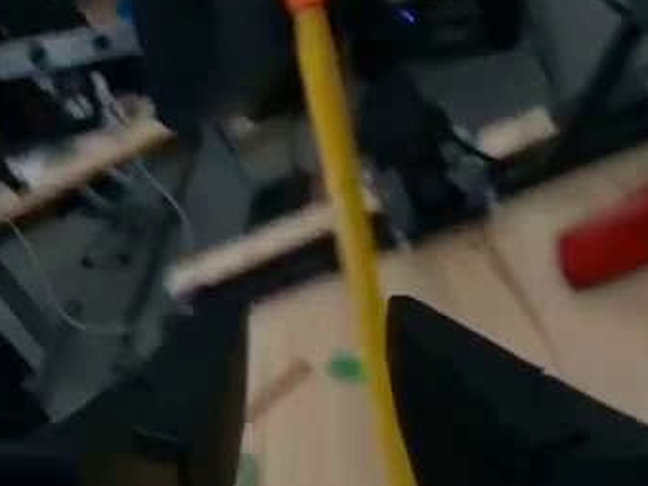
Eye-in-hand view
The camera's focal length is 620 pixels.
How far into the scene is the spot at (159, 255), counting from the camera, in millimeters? 3198 mm
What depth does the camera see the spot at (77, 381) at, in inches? 99.1 in
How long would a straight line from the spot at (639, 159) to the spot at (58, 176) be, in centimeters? 203.4 cm
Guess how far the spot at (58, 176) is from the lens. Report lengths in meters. 2.212 m
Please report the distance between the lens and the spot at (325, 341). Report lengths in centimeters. 64.2 cm
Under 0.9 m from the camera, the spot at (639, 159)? yes
